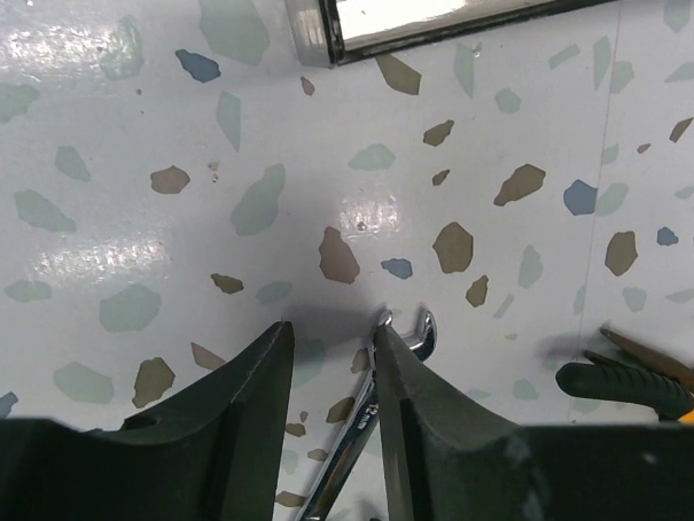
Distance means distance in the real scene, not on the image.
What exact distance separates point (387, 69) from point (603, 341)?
14.4cm

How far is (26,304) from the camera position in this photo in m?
0.13

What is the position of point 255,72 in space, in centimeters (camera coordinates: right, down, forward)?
(-2.5, -5.0, 12.0)

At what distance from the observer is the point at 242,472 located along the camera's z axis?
0.261 feet

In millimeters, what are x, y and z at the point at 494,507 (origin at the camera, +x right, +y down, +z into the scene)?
(13, 21, 38)

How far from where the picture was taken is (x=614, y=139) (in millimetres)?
150

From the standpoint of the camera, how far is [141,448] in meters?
0.04

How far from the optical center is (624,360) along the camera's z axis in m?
0.19

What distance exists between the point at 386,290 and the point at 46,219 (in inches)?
4.06

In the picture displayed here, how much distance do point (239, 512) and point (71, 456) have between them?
4.9 cm

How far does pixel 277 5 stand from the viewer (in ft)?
0.38

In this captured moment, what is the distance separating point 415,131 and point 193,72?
0.06 metres

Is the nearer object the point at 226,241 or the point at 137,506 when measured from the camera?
the point at 137,506

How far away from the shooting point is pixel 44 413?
5.74 inches

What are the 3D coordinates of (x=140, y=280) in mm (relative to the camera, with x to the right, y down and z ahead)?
(-62, 6, 135)

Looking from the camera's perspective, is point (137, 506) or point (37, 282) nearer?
point (137, 506)

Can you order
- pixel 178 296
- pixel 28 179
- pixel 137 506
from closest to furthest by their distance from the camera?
pixel 137 506 < pixel 28 179 < pixel 178 296

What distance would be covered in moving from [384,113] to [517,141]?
46mm

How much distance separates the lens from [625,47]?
0.454 feet

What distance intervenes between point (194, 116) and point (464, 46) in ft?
0.26

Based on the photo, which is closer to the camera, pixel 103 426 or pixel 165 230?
pixel 165 230

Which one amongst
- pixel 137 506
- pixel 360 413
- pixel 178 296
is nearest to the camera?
pixel 137 506

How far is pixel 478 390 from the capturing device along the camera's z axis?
0.18 meters
